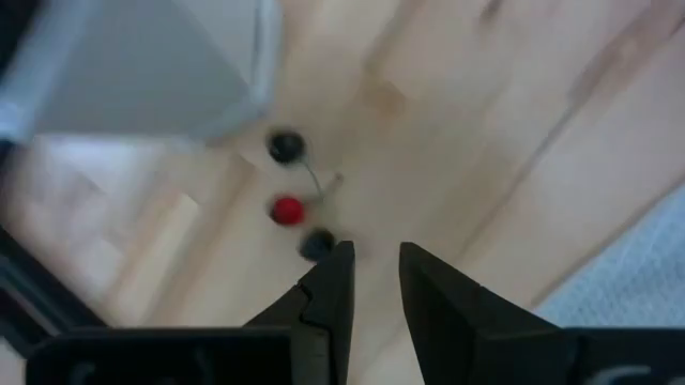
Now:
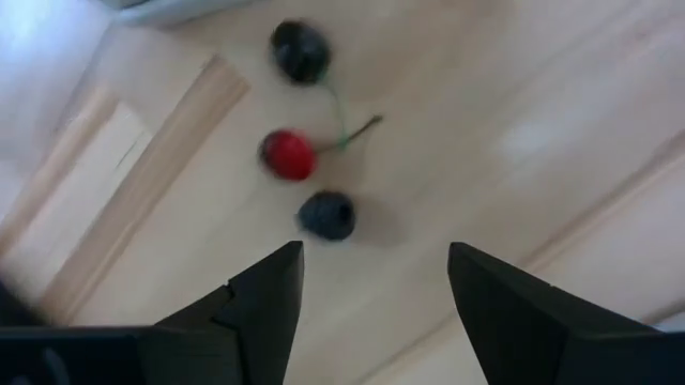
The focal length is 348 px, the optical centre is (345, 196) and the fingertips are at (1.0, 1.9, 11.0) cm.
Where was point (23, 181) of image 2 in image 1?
[120, 254]
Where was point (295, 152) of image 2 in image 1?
[292, 206]
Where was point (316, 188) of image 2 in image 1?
[307, 228]
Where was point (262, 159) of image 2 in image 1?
[272, 214]
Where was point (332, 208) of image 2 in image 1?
[320, 240]
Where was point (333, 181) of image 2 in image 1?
[318, 221]
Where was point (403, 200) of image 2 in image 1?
[365, 228]
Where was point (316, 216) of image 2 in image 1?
[310, 247]
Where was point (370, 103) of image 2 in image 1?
[335, 169]
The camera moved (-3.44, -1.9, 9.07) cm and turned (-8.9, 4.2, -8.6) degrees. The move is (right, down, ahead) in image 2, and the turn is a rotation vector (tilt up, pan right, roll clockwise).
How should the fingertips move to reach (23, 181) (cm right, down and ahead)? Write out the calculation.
In image 1: (120, 254)
Lens distortion: small
With the camera's turn undone = (120, 254) rotated by (8.9, -4.2, 8.6) degrees = (81, 164)
Shift in x = 81 − 23 = 58 px
Pixels from centre = 81 − 345 = -264 px
Depth = (focal length × move right − pixels from centre × move ahead) ÷ shift = (348 × (-3.44) − (-264) × 9.07) ÷ 58 = (-1197.12 − (-2394.48)) ÷ 58 = 1197.36 ÷ 58 = 20.6 cm
Right of the camera ≈ -19.4 cm
Down from the camera ≈ -0.9 cm
From the fingertips = (right, down, depth) − fingertips = (-19.4, -0.9, 20.6) − (1.0, 1.9, 11.0) = (-20.4, -2.8, 9.6) cm
Between the fingers? no
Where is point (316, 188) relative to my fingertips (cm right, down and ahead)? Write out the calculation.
In image 1: (307, 228)
Lens distortion: small
With the camera's turn undone = (307, 228) rotated by (8.9, -4.2, 8.6) degrees = (281, 166)
Shift in x = 281 − 316 = -35 px
Pixels from centre = 281 − 345 = -64 px
Depth = (focal length × move right − pixels from centre × move ahead) ÷ shift = (348 × (-3.44) − (-64) × 9.07) ÷ (-35) = (-1197.12 − (-580.48)) ÷ (-35) = -616.64 ÷ (-35) = 17.6 cm
Right of the camera = (x − centre x) × depth ÷ focal length = (316 − 345) × 17.6 ÷ 348 = -1.5 cm
Down from the camera = (y − centre y) × depth ÷ focal length = (188 − 196) × 17.6 ÷ 348 = -0.4 cm
From the fingertips = (right, down, depth) − fingertips = (-1.5, -0.4, 17.6) − (1.0, 1.9, 11.0) = (-2.5, -2.3, 6.6) cm
Between the fingers? no
